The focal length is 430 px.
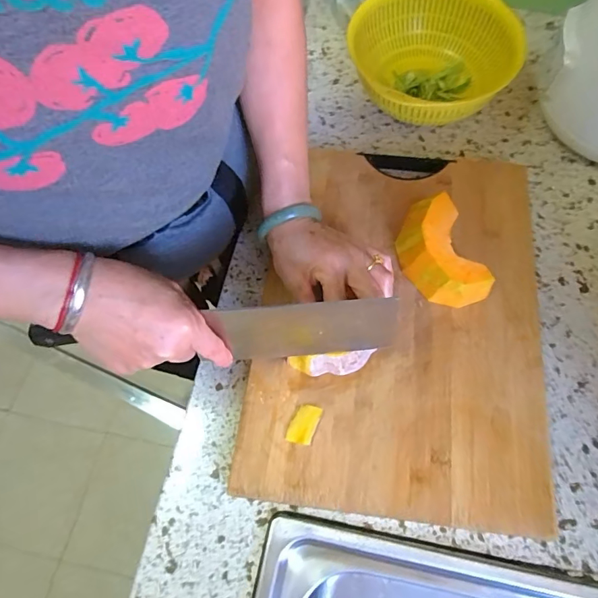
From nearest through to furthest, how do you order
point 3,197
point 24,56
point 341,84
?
point 24,56 < point 3,197 < point 341,84

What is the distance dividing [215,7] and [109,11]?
0.056 meters

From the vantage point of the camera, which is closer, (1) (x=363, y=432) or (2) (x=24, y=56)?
(2) (x=24, y=56)

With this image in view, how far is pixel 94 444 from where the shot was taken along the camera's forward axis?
1264 millimetres

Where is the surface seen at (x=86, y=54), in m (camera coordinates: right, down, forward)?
(-0.102, -0.118, 0.208)

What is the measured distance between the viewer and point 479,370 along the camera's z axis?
431mm

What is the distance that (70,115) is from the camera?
0.230 metres

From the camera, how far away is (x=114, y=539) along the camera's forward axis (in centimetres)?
118.7

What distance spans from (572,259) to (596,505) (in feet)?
0.836

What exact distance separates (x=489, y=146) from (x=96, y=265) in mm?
489

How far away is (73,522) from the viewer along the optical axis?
1.181 m

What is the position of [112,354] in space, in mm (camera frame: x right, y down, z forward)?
(-136, 40, 332)

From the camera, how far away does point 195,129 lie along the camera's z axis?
0.983ft

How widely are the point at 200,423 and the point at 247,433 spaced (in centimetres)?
5.9

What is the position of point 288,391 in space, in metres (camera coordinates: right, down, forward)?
(-0.009, 0.091, 0.442)

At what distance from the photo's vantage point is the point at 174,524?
432mm

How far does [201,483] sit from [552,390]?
366mm

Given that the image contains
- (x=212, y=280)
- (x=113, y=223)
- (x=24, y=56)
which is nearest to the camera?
(x=24, y=56)

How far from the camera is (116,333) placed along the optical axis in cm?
32.1

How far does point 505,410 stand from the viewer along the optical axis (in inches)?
16.36

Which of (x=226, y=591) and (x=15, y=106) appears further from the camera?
(x=226, y=591)

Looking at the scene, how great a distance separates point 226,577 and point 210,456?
4.07 inches
